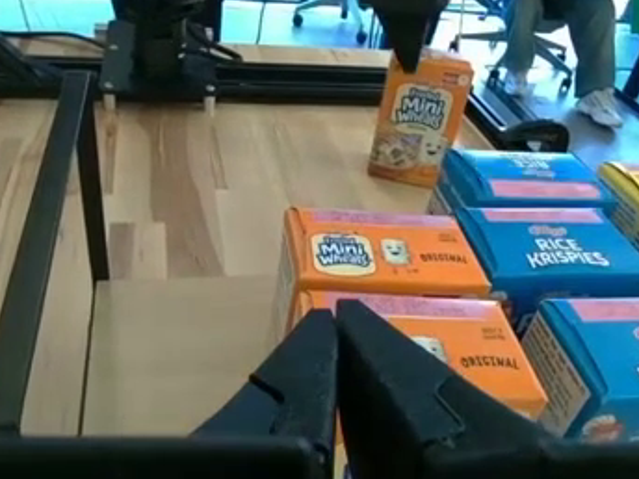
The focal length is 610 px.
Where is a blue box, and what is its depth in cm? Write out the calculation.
Pixel: (489, 179)
Edges: (437, 181), (599, 181)
Span in the image = 599 − 437 = 162 px
True span ≈ 7.5 cm
Depth = focal length × true span ÷ span in the image = 610 × 7.5 ÷ 162 = 28.2 cm
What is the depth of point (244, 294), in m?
0.38
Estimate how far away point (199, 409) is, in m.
0.31
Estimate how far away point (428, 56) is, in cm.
52.7
